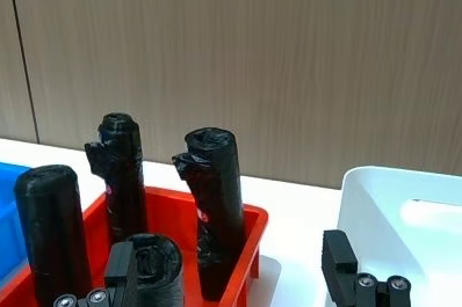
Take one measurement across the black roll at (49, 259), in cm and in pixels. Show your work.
Physical size ≈ 4.2 cm
Edges: (29, 263), (86, 254)
Size in pixels = sqrt((86 - 29)^2 + (263 - 254)^2) = 58 px
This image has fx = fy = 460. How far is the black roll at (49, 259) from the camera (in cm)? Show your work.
Distance = focal length * physical size / size in pixels = 460 * 4.2 / 58 = 33.3 cm
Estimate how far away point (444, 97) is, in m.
0.545
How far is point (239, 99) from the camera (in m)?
0.624
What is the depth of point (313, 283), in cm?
46.1
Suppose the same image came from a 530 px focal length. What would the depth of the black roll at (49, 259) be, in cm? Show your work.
Distance = focal length * physical size / size in pixels = 530 * 4.2 / 58 = 38.4 cm
